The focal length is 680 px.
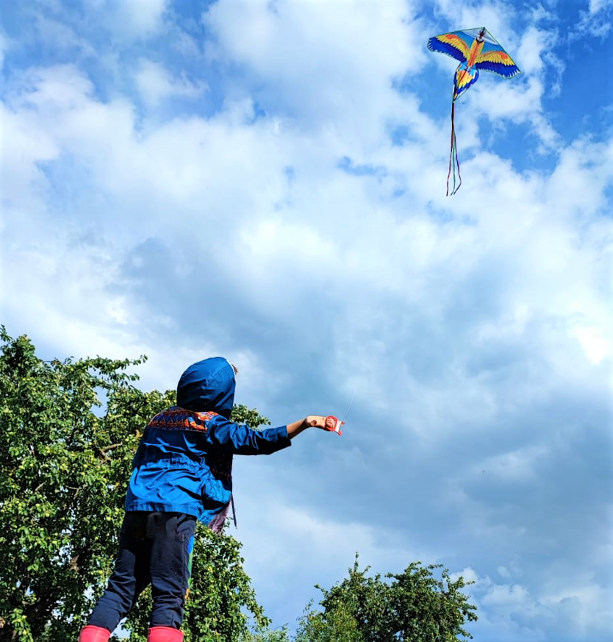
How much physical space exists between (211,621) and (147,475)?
48.2ft

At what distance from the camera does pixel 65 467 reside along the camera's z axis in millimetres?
16297

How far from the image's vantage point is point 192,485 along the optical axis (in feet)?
13.1

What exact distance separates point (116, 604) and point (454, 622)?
44747 millimetres

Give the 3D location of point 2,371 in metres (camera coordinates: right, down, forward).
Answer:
(-8.46, 1.39, 18.80)

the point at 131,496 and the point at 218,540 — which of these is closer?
the point at 131,496

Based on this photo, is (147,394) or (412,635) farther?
(412,635)

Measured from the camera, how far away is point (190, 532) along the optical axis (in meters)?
3.95

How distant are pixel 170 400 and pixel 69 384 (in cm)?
300

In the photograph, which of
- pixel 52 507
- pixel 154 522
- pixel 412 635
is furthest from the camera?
pixel 412 635

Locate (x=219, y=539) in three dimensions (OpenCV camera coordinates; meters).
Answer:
(-2.37, 5.94, 18.38)

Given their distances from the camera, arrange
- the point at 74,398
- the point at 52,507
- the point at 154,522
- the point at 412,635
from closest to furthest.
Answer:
the point at 154,522 < the point at 52,507 < the point at 74,398 < the point at 412,635

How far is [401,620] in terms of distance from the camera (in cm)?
4378

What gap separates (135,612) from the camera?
1620 centimetres

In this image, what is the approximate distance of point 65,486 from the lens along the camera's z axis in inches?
661

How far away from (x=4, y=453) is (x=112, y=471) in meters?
2.83

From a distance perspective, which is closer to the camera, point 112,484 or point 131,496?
point 131,496

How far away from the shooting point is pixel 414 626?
1688 inches

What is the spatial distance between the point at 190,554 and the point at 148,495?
1.44ft

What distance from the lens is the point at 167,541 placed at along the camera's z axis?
12.6 ft

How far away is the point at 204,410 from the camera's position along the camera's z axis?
4.21m

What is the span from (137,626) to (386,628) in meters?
32.1

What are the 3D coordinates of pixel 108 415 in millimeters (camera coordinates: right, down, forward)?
(-5928, 2816, 20219)
